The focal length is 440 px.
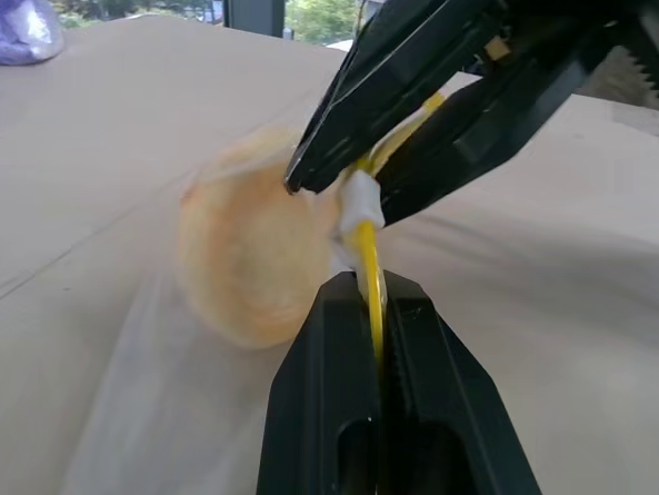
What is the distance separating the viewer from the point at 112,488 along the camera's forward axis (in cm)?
13.0

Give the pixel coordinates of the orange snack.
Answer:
(251, 241)

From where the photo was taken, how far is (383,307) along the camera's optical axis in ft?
0.24

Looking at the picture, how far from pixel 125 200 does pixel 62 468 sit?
154 mm

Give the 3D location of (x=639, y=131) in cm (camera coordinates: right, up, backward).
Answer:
(29.5, 11.0, -41.7)

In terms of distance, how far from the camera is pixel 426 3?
0.08 m

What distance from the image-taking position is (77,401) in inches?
5.87

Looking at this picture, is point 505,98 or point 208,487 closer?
point 505,98

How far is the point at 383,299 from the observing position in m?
0.07

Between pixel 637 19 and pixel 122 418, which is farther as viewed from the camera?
pixel 122 418

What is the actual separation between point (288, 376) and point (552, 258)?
22.6cm

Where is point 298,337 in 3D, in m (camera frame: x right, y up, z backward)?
(-0.005, -0.015, -0.070)

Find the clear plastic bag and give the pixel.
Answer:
[157,359]

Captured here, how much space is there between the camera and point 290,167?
0.10 metres

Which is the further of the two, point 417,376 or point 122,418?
point 122,418

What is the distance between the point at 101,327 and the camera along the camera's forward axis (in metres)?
0.17

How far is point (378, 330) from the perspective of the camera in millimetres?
70

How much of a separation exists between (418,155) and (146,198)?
19.9 centimetres
